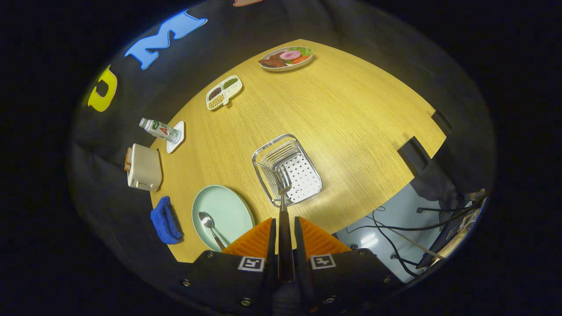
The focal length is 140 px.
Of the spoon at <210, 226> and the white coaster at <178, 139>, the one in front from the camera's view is the spoon.
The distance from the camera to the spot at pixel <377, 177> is 22.9 centimeters.
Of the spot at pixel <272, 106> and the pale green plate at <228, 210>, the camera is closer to the pale green plate at <228, 210>.
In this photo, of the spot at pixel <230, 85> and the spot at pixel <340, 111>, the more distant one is the spot at pixel <230, 85>.
